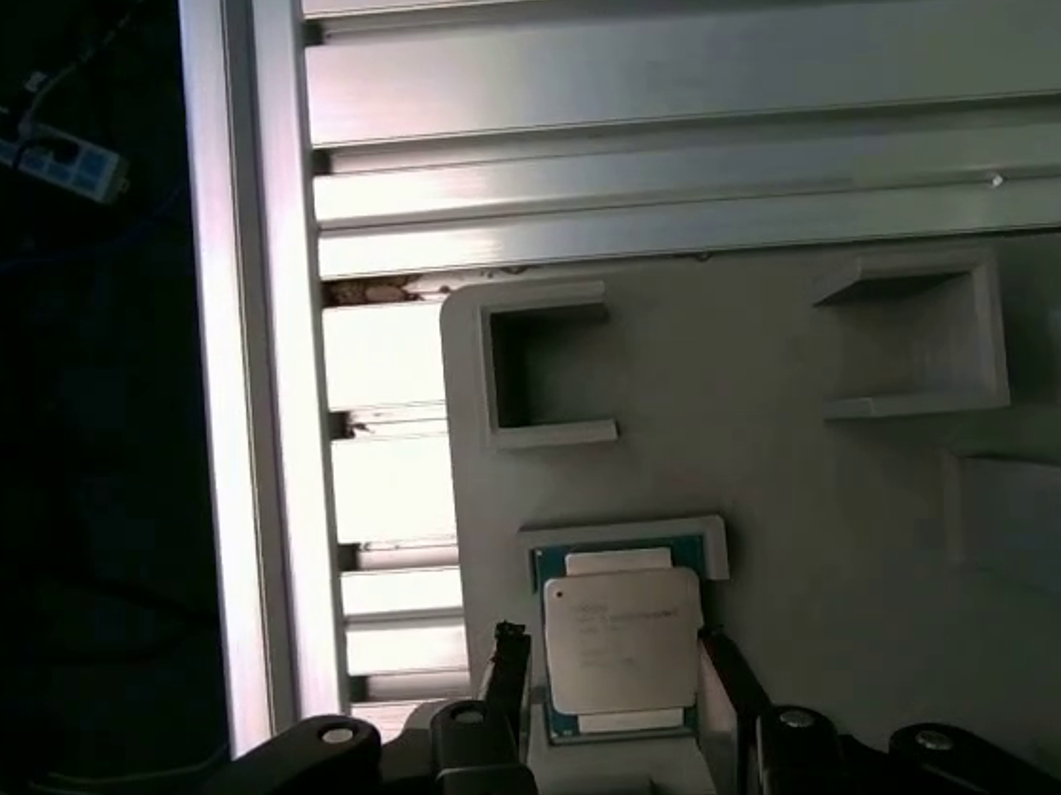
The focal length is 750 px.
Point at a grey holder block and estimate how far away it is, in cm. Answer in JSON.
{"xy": [917, 339], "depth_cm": 21.0}
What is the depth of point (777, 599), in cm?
21.6
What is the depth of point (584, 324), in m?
0.218
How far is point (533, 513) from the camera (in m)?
0.218
